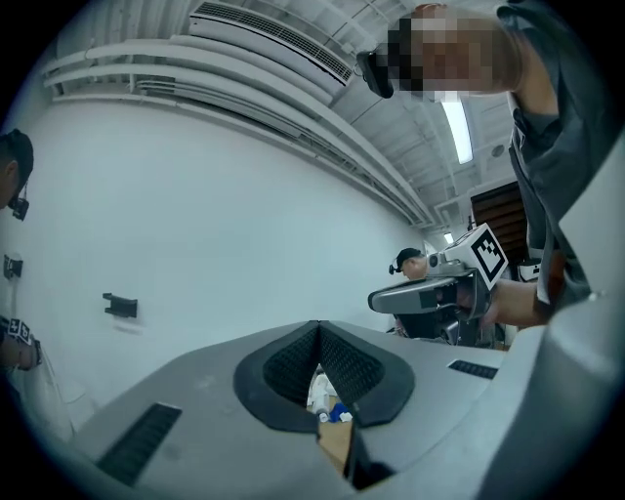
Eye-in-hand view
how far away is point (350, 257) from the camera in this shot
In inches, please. 55.1 inches.
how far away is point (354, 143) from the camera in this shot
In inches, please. 53.3 inches.
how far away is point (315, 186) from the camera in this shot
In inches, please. 54.2 inches.
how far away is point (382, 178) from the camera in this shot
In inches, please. 63.3 inches.
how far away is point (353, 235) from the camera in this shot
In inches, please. 59.4 inches.
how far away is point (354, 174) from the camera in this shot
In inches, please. 64.4 inches.
